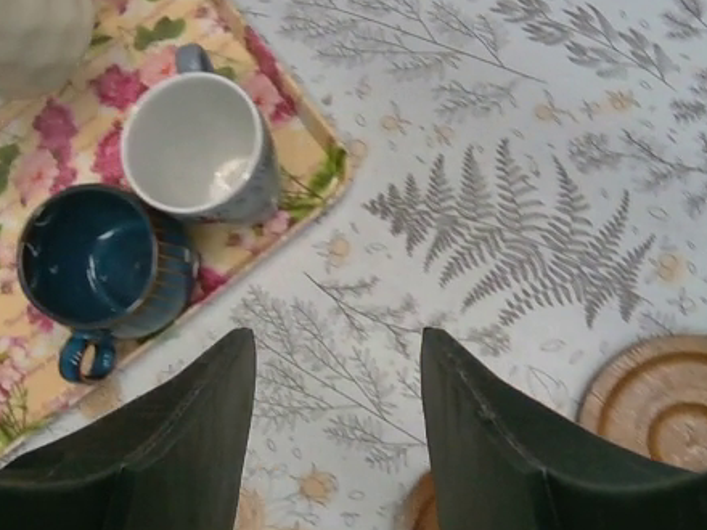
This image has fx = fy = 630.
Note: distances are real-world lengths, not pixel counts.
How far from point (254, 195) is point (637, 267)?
Roughly 20.5 centimetres
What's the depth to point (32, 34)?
Roughly 30.1 centimetres
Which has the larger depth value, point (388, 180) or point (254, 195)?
Point (388, 180)
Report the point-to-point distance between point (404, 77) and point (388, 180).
Roughly 6.4 centimetres
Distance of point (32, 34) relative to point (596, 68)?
Roughly 30.1 centimetres
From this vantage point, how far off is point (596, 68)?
Roughly 36.0 centimetres
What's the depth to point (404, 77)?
Roughly 37.7 centimetres
